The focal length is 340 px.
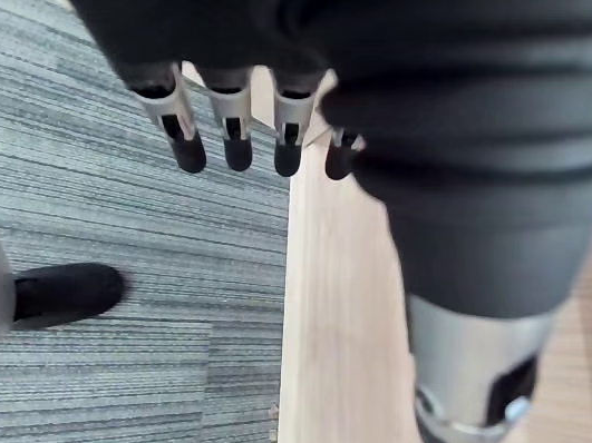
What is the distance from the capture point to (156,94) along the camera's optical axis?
0.362 ft

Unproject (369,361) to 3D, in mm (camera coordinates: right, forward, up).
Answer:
(116, 529, -221)

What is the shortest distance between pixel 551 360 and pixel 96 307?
0.636m

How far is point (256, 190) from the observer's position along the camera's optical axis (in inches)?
21.90

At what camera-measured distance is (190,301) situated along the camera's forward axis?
1.508 feet

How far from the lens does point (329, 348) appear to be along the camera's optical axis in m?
0.499

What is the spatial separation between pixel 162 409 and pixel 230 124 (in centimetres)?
40.9

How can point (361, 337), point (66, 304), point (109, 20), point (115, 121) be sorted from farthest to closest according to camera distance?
point (361, 337), point (115, 121), point (66, 304), point (109, 20)

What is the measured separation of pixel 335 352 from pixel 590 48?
515 millimetres

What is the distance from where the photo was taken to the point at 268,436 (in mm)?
475

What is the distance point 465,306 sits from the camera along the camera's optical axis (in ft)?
0.142

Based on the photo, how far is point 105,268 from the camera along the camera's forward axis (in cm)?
41.2

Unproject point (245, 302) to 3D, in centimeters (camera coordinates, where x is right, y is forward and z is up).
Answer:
(-7.6, 50.2, -12.2)

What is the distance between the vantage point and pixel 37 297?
345mm

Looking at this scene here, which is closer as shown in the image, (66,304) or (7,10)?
(66,304)

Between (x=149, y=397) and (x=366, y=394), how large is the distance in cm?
31.0

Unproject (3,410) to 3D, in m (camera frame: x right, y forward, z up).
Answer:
(-0.304, 0.336, -0.197)

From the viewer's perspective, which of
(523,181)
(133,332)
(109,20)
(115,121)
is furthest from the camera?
(115,121)

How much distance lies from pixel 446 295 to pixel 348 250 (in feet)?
1.700

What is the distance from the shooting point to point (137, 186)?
45.8 centimetres

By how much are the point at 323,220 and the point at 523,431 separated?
1.446 feet

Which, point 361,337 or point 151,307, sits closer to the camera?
point 151,307

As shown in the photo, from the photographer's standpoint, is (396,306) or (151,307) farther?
(396,306)
